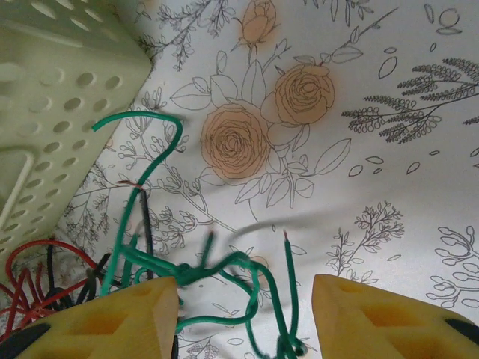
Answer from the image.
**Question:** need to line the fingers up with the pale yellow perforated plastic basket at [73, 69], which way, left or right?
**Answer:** left

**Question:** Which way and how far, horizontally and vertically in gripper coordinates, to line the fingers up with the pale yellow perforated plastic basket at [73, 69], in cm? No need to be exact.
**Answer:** left: 7, then up: 6

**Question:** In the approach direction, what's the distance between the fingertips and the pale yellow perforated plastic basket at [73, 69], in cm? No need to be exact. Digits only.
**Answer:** 6

